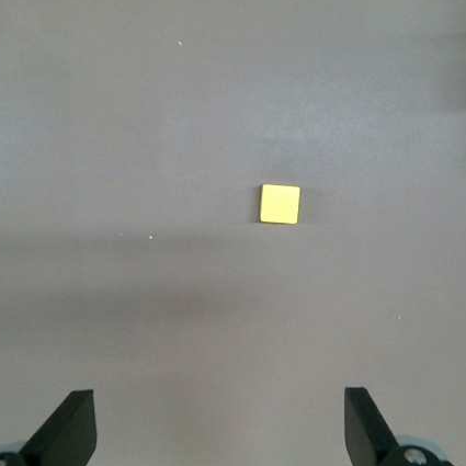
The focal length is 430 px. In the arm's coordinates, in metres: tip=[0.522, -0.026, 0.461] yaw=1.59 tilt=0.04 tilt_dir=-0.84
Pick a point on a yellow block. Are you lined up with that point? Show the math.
Yellow block: at (279, 202)
Spot straight below the gripper: (248, 236)
Error right in the picture ≈ 0.042 m
Error up in the picture ≈ 0.053 m
Picture right, in the arm's axes = (cos(yaw), sin(yaw)) = (cos(1.59), sin(1.59)) = (-0.019, 1.000)
Picture up, in the arm's axes = (-sin(yaw), cos(yaw)) = (-1.000, -0.019)
Move = error right × picture right + error up × picture up = 0.042 × (-0.019, 1.000) + 0.053 × (-1.000, -0.019) = (-0.054, 0.041) m
New position = tip + move = (0.522, -0.026) + (-0.054, 0.041) = (0.468, 0.015) m
Distance to move = √((-0.054)² + 0.041²) = 0.068 m
Lined up (within 0.02 m)? 0.068 ≥ 0.02, so no
